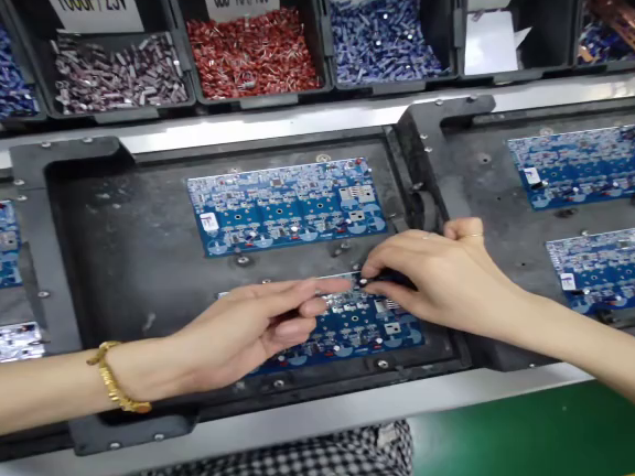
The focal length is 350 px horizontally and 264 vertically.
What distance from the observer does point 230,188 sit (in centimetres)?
31.2

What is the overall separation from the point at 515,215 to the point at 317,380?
0.883 ft

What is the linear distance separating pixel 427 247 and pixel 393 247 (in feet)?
0.08

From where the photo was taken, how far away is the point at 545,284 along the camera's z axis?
1.069 feet

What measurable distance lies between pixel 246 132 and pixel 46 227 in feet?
0.63

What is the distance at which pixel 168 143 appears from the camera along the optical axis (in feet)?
1.02

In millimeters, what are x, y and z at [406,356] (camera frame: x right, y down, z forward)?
(76, 136, 283)

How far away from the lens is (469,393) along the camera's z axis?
0.28m

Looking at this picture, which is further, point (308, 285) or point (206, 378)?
point (308, 285)

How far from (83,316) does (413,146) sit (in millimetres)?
332

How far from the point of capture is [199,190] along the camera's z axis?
12.09 inches

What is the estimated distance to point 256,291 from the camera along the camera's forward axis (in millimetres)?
230

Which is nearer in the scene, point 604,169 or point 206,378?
point 206,378

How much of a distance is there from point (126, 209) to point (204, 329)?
0.18 meters

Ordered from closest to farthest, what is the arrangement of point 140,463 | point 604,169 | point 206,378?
1. point 206,378
2. point 140,463
3. point 604,169

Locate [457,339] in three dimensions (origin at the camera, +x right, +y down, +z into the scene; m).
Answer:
(0.119, 0.115, 0.287)

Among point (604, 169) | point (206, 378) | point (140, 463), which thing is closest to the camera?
point (206, 378)

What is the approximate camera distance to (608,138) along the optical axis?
393 millimetres

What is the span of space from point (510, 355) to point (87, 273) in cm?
34.3

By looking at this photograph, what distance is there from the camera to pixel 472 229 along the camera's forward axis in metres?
0.26

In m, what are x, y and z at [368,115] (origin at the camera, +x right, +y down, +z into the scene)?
(0.044, -0.142, 0.349)

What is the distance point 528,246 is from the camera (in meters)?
0.34
